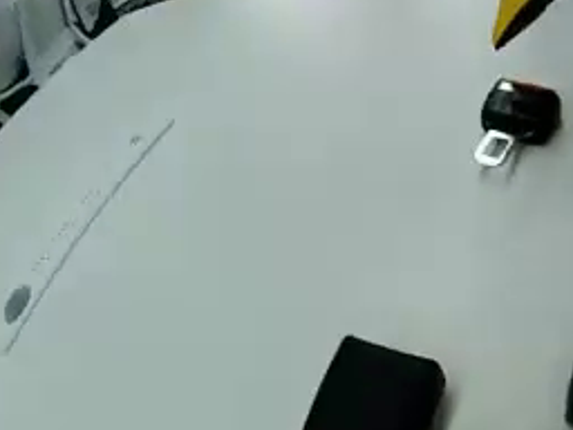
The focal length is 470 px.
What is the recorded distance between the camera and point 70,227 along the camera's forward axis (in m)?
0.44

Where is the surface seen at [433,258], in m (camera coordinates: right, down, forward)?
(0.085, 0.025, 0.268)

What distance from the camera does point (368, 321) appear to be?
0.26 m

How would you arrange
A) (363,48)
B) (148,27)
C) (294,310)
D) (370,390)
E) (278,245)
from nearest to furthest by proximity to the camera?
1. (370,390)
2. (294,310)
3. (278,245)
4. (363,48)
5. (148,27)

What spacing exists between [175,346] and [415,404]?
16.5 centimetres

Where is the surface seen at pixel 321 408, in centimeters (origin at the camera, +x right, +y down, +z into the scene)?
(1.4, 8.7, 20.3)

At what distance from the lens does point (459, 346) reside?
22.6 cm

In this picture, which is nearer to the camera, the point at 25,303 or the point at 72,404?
the point at 72,404

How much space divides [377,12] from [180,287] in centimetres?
39.6

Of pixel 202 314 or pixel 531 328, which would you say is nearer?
pixel 531 328

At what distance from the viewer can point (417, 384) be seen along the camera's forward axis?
0.645ft

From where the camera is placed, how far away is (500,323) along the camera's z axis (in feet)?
0.74

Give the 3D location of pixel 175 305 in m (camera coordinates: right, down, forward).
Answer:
(-0.077, 0.060, 0.318)

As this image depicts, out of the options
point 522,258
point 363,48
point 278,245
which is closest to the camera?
point 522,258

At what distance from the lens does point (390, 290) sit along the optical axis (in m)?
0.26

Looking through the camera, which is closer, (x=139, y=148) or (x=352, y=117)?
(x=352, y=117)

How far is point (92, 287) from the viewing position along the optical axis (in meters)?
0.37

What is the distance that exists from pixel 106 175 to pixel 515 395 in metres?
0.43

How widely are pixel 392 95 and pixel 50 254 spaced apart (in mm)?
351

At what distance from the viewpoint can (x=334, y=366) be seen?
0.21m

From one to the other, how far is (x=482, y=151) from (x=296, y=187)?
136 millimetres

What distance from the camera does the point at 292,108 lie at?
1.403 ft

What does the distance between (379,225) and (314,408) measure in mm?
134
